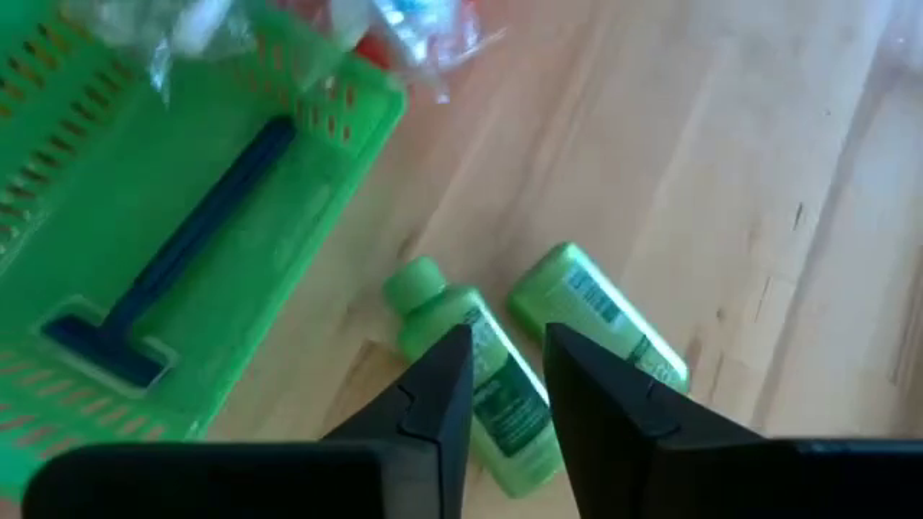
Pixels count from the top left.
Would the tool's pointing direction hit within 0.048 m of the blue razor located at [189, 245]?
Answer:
No
